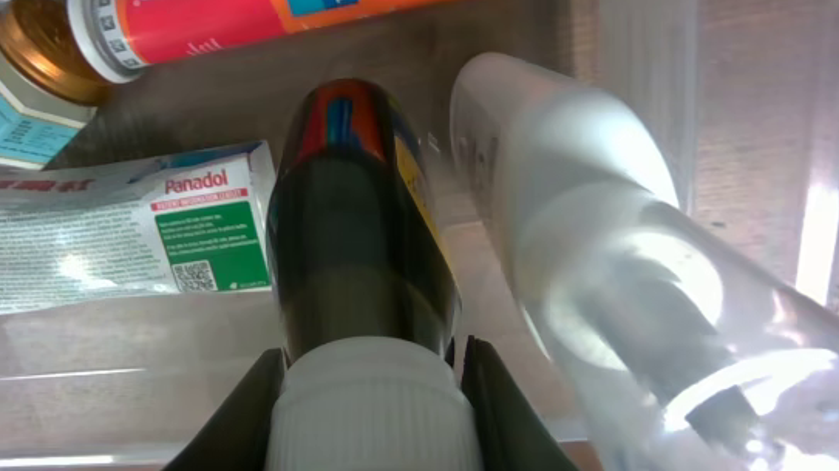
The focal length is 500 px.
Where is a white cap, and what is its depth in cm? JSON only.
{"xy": [371, 410], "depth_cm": 6.4}
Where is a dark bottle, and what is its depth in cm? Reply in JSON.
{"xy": [363, 283], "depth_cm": 8.2}
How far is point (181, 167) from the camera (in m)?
0.178
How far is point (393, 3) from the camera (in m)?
0.150
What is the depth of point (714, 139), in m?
0.178
